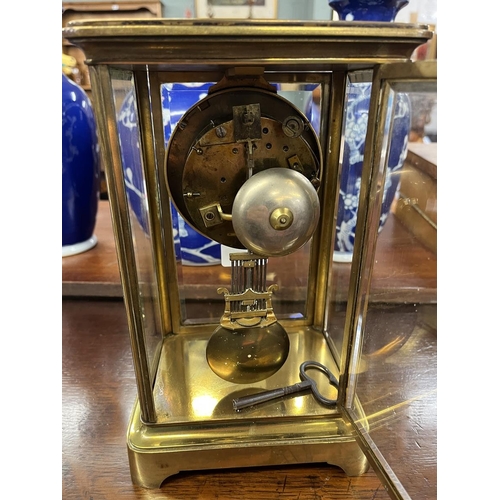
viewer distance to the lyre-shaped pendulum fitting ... 20.3 inches.
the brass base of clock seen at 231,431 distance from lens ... 19.6 inches.
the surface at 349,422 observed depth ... 19.7 inches.
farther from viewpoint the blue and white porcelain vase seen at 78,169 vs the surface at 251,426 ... The blue and white porcelain vase seen at 78,169.
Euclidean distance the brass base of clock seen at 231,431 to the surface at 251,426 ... 0.6 inches.
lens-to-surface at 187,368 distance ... 21.7 inches.
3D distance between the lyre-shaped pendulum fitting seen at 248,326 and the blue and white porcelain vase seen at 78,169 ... 12.1 inches.
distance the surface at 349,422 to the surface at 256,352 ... 3.2 inches.
